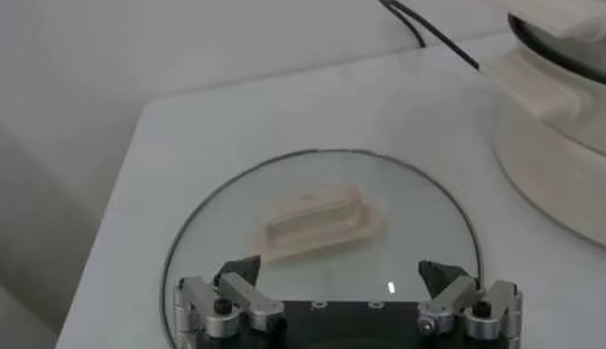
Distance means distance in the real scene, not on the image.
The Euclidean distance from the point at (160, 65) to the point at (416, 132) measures 38 cm.
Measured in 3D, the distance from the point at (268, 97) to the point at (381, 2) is 21 cm.
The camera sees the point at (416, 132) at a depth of 46 cm.
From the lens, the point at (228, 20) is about 56 cm away.
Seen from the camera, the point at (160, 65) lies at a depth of 58 cm.
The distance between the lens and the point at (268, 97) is 57 cm.
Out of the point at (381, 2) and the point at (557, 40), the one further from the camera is the point at (381, 2).
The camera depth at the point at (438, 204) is 37 cm.
